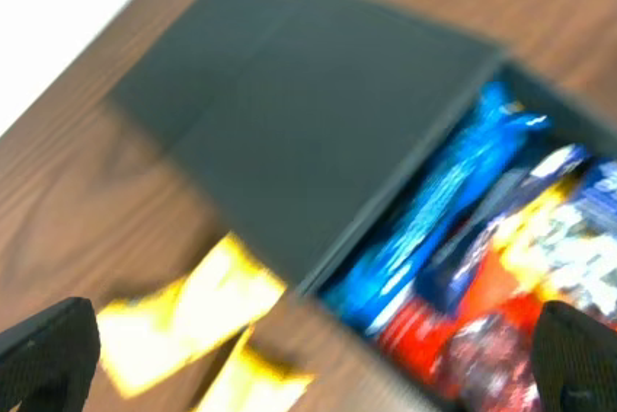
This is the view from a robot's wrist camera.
**State the gripper-frame displacement from the fingertips to the yellow packet at pixel <163, 329>. Round it. Answer in a sentence.**
The three-part move needed to put the fingertips on the yellow packet at pixel <163, 329> is 10 centimetres left, 18 centimetres down and 17 centimetres forward.

